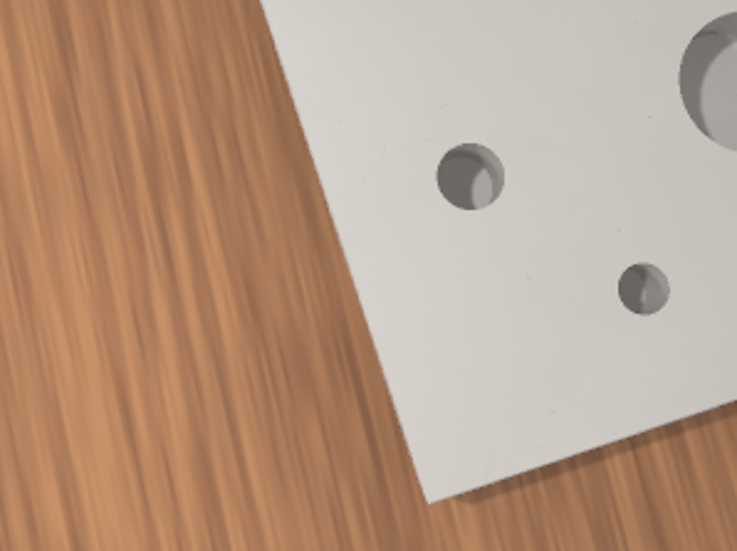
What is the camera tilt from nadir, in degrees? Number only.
3
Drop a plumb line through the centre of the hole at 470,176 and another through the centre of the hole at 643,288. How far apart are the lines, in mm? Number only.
53
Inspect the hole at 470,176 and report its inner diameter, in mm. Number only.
18
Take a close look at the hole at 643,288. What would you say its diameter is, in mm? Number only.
13
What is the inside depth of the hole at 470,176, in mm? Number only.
20
